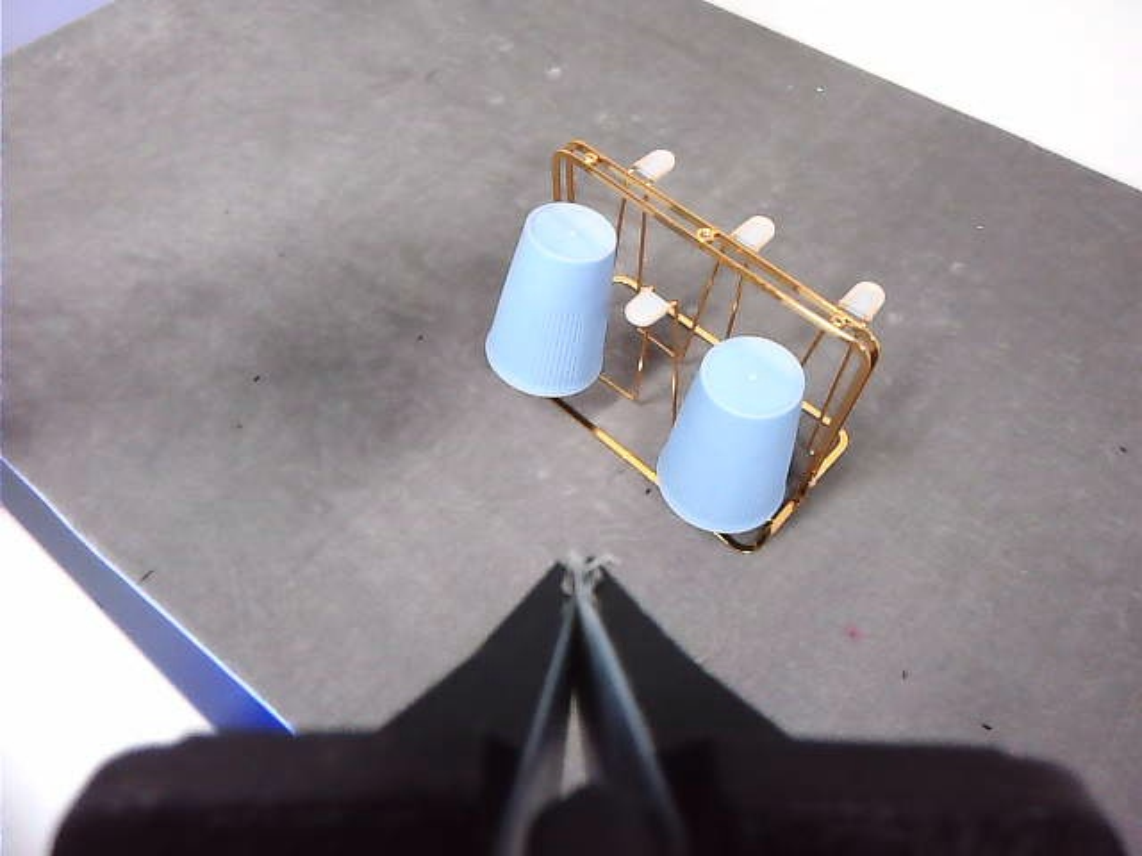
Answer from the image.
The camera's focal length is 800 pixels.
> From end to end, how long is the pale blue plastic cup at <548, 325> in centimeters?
11.9 centimetres
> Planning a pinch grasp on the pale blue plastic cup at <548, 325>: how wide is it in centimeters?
6.6 centimetres
